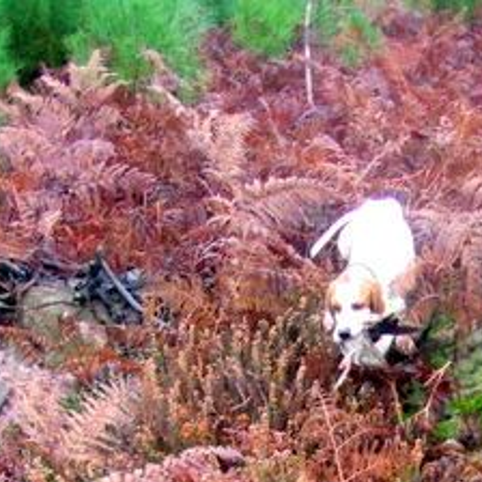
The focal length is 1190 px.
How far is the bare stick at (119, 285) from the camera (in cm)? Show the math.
Edge pixels: (97, 258), (142, 312)
True span ≈ 28.4 cm
Span in pixels = sqrt((142 - 97)^2 + (312 - 258)^2) = 70 px
Distance from the camera = focal length * true span / span in pixels = 1190 * 28.4 / 70 = 482.8 cm
